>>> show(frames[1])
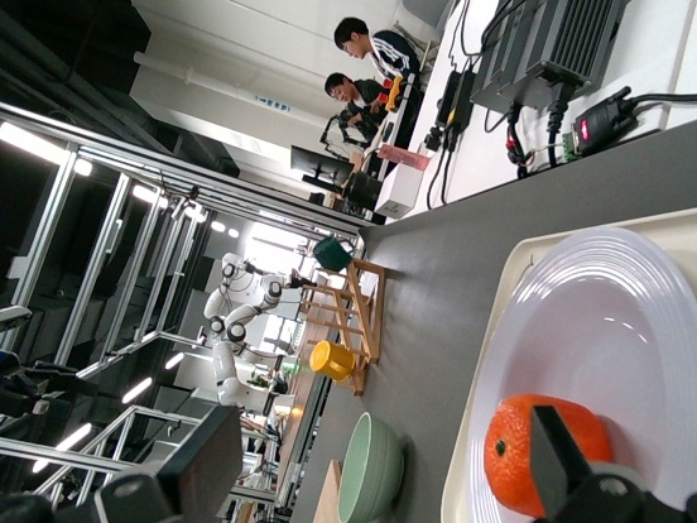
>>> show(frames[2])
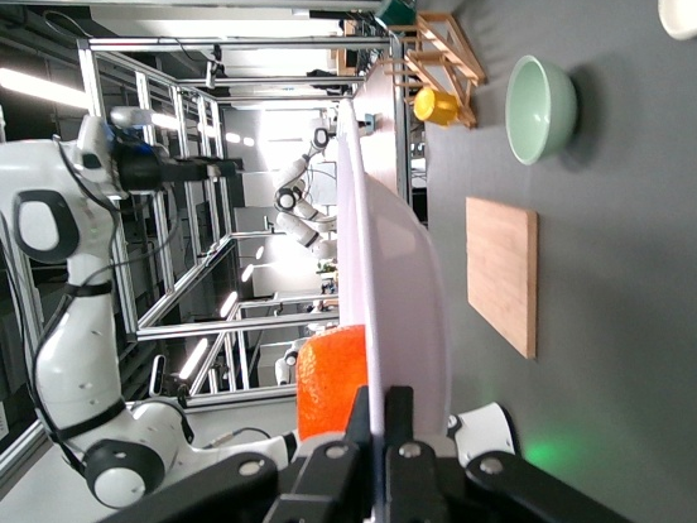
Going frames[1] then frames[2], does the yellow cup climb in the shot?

Yes.

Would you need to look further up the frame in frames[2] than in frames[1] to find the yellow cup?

Yes.

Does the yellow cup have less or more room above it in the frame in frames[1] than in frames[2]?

More.

